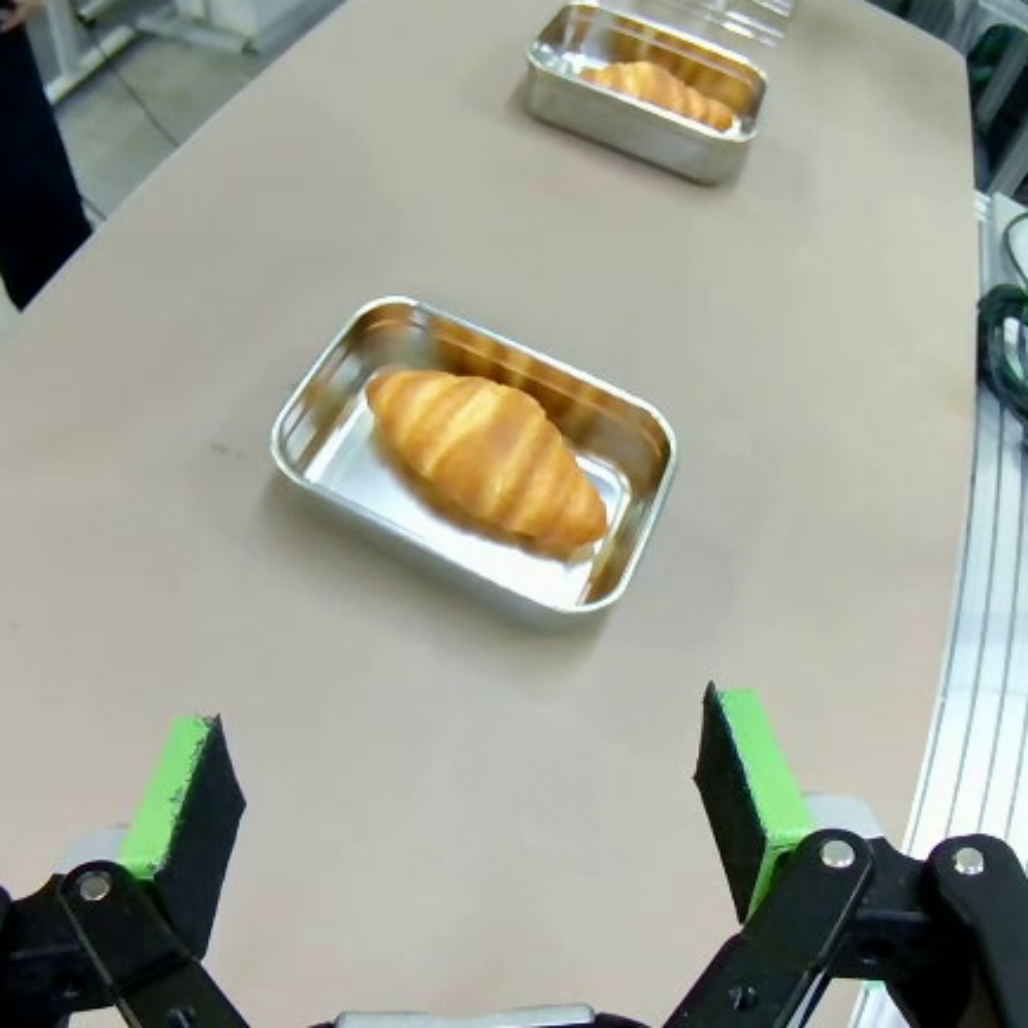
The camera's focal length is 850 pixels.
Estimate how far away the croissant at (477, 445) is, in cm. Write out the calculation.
Real size ≈ 14.3 cm
Edge pixels: (367, 391), (603, 508)
Apparent size = √((603 − 367)² + (508 − 391)²) = 263 px
Distance from the camera = focal length × real size / apparent size = 850 × 14.3 / 263 = 46.2 cm
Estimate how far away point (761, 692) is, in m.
0.436
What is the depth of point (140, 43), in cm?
210.2
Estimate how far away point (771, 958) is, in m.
0.080
